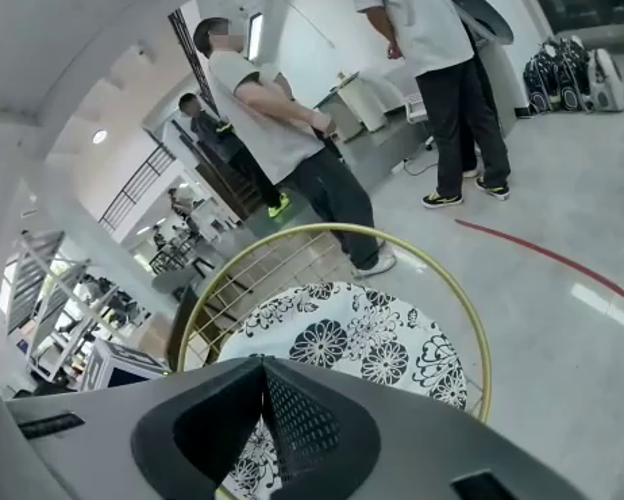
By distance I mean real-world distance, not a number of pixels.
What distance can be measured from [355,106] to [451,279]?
2.75 meters

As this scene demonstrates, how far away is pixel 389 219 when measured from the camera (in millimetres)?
1468

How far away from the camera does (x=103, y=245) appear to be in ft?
4.09

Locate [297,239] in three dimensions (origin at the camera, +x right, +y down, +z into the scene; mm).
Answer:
(-132, -97, 1945)

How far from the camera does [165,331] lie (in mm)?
895

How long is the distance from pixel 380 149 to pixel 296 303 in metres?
2.00

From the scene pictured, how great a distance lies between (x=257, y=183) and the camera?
2033 millimetres

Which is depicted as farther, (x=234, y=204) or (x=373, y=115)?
(x=234, y=204)

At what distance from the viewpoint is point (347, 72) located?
2.32 meters

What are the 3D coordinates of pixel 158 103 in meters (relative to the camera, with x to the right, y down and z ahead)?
(-4.616, -4.836, 4.516)

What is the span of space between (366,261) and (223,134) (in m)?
1.74

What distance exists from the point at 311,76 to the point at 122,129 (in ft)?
20.27

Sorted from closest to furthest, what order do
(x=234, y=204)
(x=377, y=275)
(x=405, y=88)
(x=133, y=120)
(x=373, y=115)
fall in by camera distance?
(x=377, y=275)
(x=405, y=88)
(x=373, y=115)
(x=234, y=204)
(x=133, y=120)

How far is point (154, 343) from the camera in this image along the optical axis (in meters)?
0.79

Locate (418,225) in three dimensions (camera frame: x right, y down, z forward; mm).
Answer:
(660, -153, 1246)

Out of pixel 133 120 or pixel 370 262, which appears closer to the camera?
pixel 370 262

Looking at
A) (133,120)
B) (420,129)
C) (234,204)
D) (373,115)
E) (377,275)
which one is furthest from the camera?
(133,120)

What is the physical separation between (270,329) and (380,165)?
79.90 inches

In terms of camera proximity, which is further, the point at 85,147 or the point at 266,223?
the point at 85,147

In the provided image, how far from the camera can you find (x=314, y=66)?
8.529 feet

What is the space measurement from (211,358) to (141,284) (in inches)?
49.97

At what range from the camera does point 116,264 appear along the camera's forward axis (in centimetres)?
130.1

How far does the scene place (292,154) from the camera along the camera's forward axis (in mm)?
777
